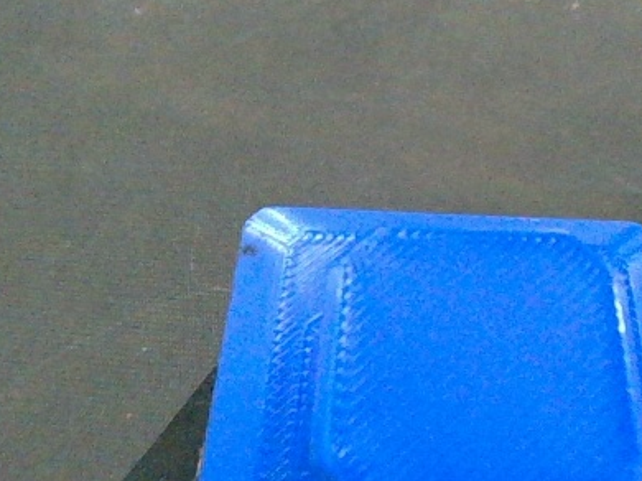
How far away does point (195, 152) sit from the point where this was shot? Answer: 0.360 m
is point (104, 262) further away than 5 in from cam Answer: Yes
